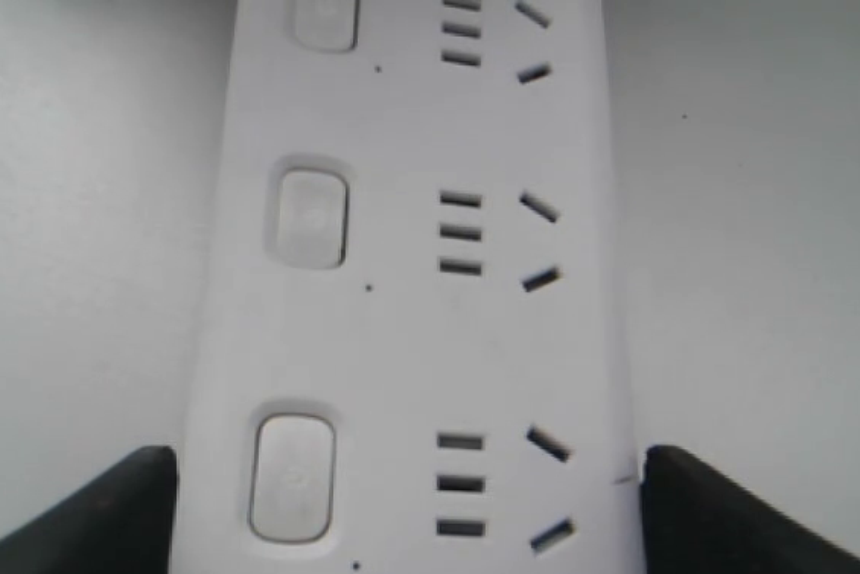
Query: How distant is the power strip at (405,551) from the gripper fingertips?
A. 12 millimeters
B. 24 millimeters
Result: A.
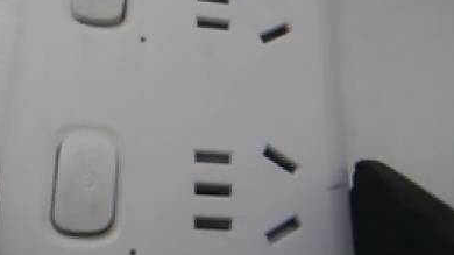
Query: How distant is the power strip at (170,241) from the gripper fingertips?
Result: 13 millimeters
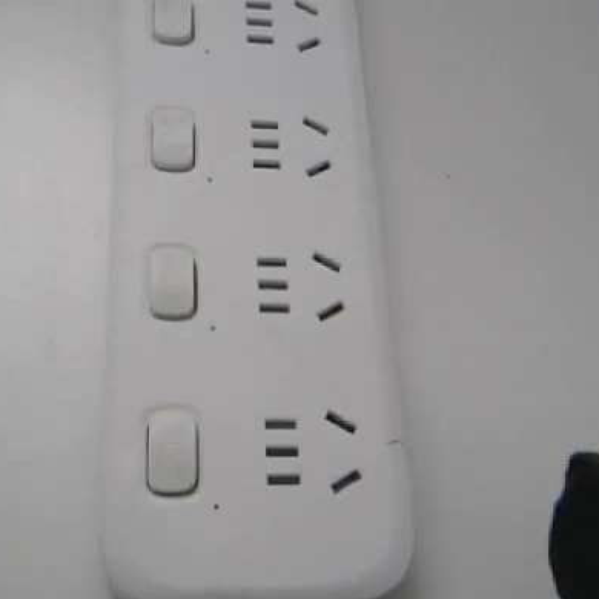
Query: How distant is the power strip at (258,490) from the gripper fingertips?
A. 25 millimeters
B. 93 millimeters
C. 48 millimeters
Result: C.
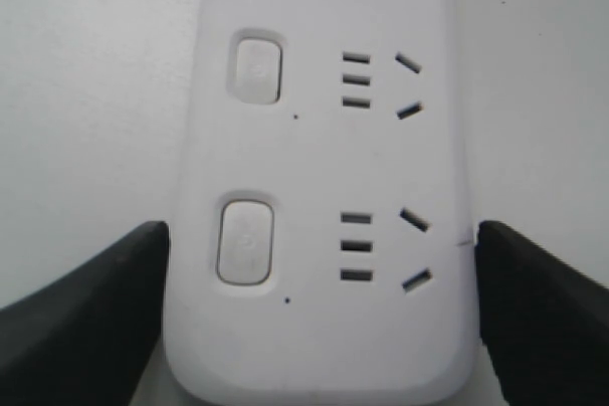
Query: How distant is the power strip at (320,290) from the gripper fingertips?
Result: 12 millimeters
